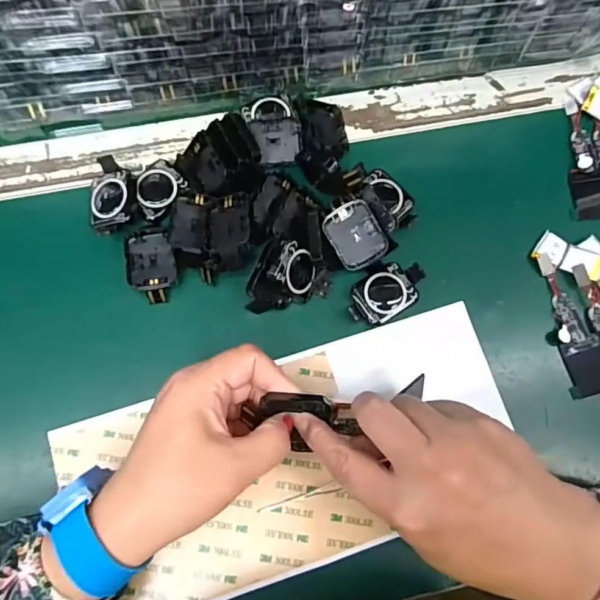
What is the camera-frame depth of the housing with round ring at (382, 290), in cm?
32.5
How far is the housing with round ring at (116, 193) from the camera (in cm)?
33.1
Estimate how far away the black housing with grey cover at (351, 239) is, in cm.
32.3
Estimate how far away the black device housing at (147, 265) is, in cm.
31.9
